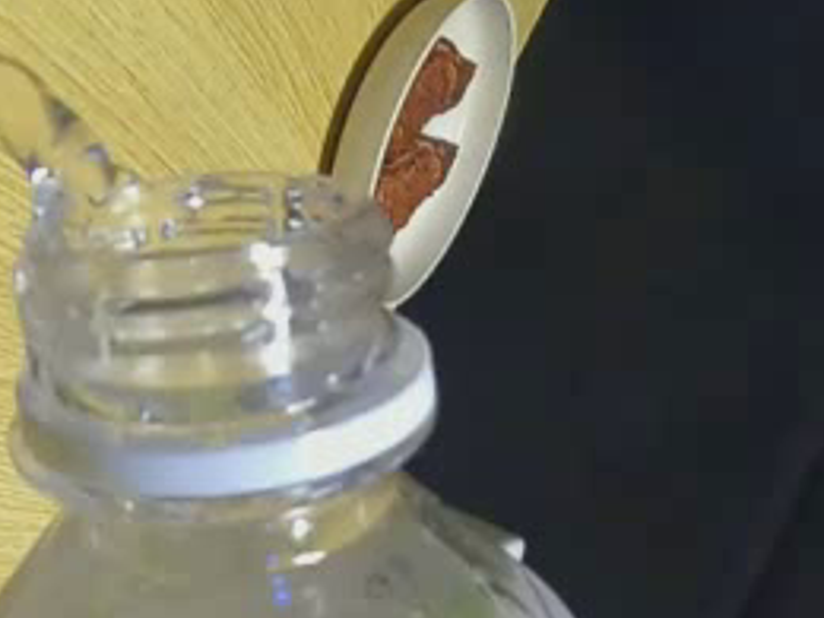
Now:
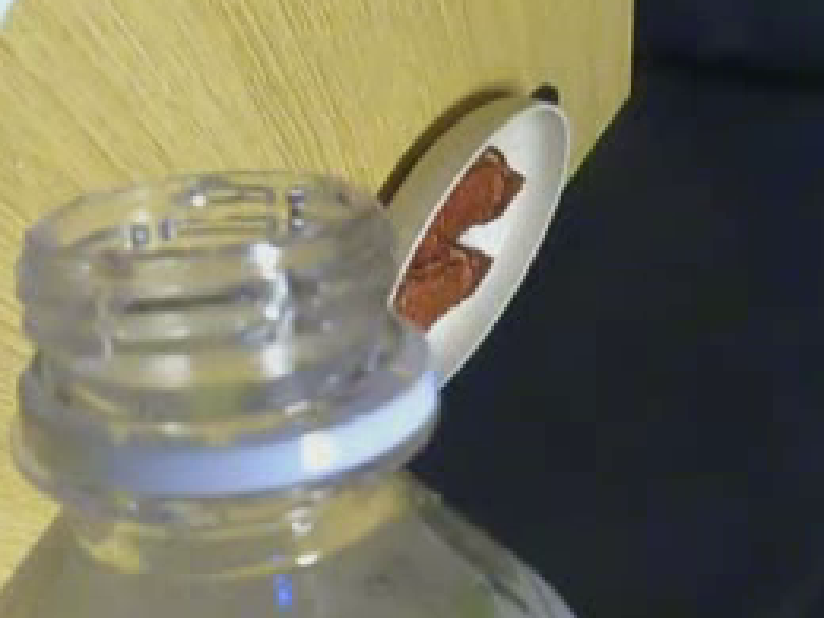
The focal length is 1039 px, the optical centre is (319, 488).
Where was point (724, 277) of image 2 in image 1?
[682, 139]
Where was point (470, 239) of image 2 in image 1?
[433, 129]
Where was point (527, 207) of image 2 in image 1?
[483, 92]
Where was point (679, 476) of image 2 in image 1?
[675, 338]
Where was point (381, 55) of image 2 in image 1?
out of view
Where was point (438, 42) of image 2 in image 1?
out of view
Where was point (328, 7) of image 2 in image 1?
out of view
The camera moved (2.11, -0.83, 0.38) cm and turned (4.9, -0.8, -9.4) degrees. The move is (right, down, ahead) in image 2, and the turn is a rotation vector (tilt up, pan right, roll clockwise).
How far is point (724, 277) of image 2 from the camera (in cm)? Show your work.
Match in image 1: (682, 139)
Lens distortion: too large to triangulate
Estimated depth ≈ 70.8 cm
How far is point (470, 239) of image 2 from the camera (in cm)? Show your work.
Match in image 1: (433, 129)
Lens distortion: too large to triangulate
Estimated depth ≈ 58.1 cm
